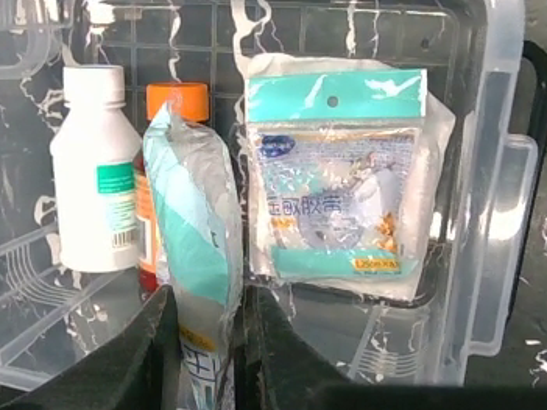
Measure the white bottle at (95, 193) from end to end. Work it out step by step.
Real size ~ 9.9 cm
Edges: (95, 66), (95, 272)
Size in pixels = 272 - 66 = 206 px
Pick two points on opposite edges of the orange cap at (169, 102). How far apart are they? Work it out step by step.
Real size ~ 2.8 cm
Edges: (147, 102), (208, 102)
Size in pixels = 208 - 147 = 61 px
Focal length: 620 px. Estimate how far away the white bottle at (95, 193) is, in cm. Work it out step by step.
Depth = focal length * real size / size in pixels = 620 * 9.9 / 206 = 29.8 cm
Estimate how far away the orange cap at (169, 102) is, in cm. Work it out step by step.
Depth = focal length * real size / size in pixels = 620 * 2.8 / 61 = 28.5 cm
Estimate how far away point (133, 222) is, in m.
0.31
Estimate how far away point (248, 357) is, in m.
0.10
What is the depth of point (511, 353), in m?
0.29
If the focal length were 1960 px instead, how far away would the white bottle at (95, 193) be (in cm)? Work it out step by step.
Depth = focal length * real size / size in pixels = 1960 * 9.9 / 206 = 94.2 cm
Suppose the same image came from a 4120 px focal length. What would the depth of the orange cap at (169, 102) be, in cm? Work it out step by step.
Depth = focal length * real size / size in pixels = 4120 * 2.8 / 61 = 189.1 cm
